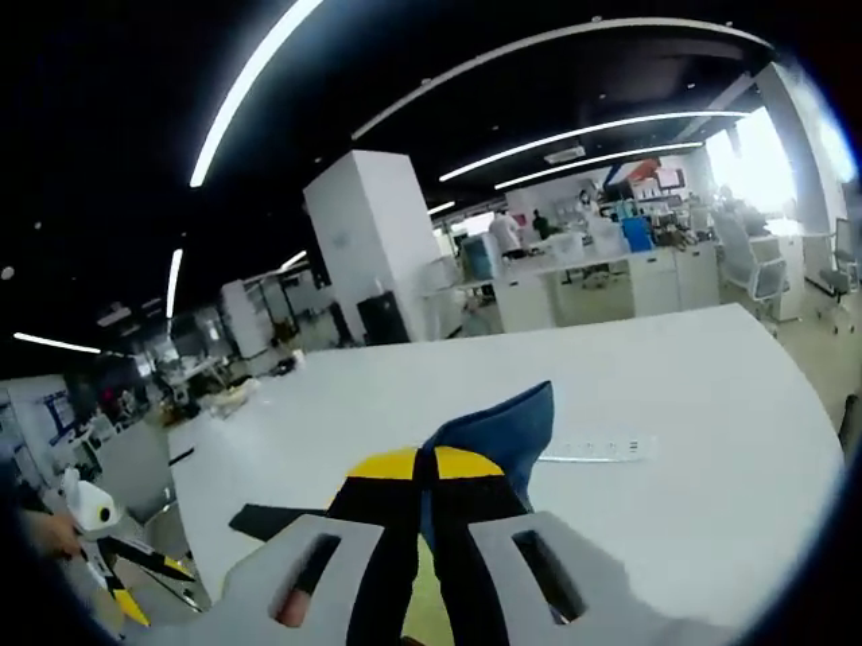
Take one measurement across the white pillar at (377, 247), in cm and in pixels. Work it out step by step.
Actual size ≈ 136.7 cm
Opposite edges: (326, 263), (432, 232)
Size in pixels = √((432 - 326)² + (263 - 232)²) = 110 px
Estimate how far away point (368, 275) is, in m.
3.072
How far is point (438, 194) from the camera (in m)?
5.260
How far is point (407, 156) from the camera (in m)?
3.341
